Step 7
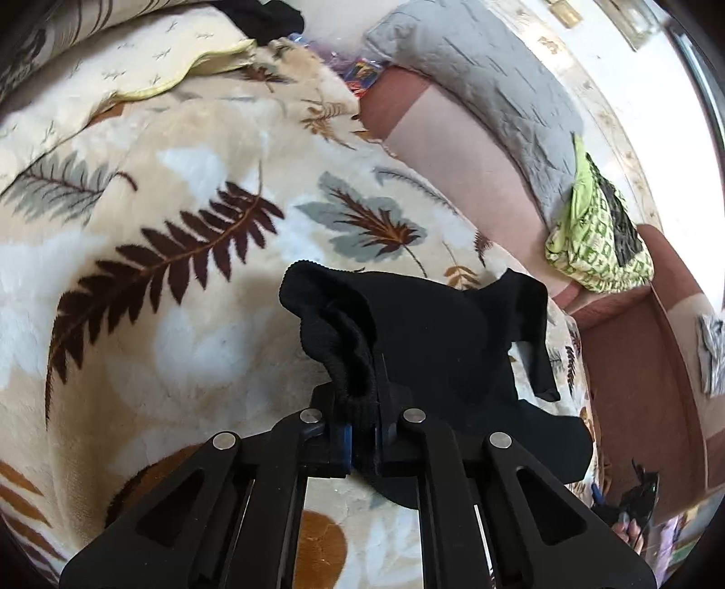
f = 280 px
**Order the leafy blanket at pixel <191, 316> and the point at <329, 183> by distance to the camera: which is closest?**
the leafy blanket at pixel <191, 316>

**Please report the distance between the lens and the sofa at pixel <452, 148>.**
487mm

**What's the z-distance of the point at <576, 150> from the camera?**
447mm

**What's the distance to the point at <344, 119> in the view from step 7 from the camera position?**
427mm

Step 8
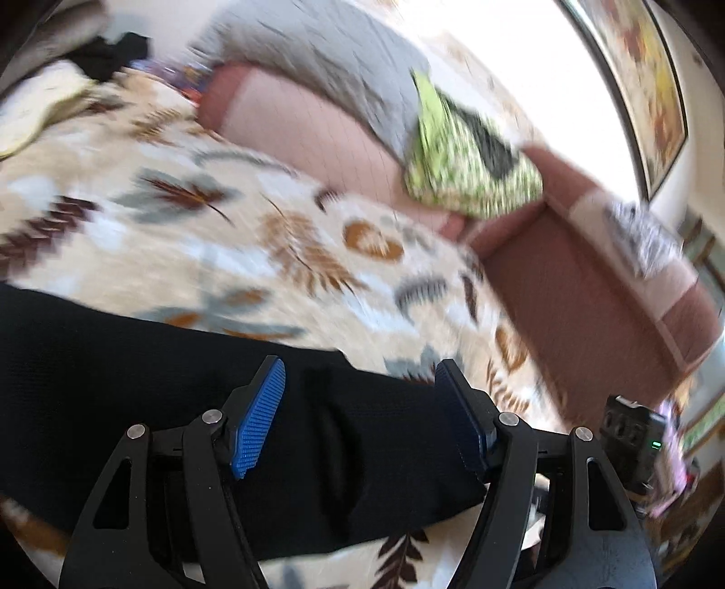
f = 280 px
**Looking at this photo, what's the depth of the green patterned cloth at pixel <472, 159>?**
579mm

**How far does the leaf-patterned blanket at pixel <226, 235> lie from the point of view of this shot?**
263mm

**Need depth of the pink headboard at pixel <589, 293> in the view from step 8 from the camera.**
569mm

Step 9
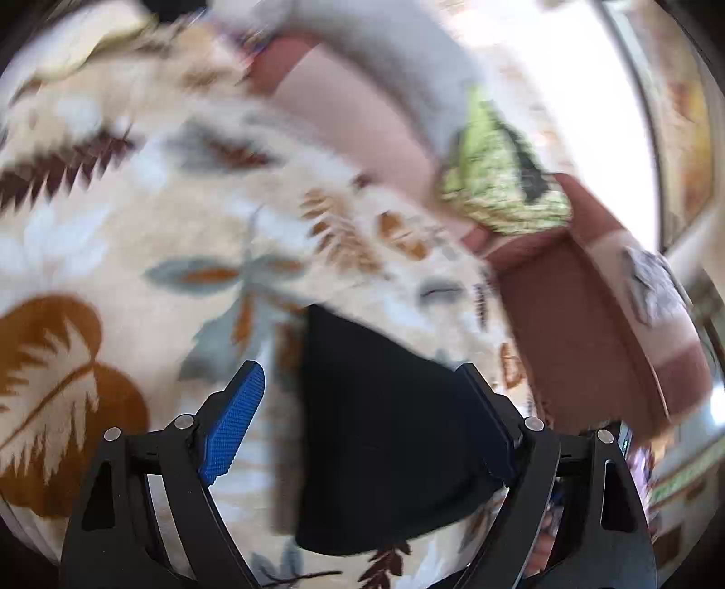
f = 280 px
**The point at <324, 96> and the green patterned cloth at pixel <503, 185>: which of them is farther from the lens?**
the green patterned cloth at pixel <503, 185>

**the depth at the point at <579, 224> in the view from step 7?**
468mm

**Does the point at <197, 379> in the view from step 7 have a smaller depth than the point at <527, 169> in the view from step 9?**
yes

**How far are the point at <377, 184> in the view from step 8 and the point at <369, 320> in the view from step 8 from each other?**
424mm

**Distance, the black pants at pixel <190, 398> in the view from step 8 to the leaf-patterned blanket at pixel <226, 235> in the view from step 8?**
182mm

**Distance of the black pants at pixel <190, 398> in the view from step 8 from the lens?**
135mm

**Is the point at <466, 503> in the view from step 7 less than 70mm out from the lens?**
yes

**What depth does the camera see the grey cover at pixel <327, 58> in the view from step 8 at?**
415mm

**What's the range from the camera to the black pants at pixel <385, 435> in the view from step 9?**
203mm

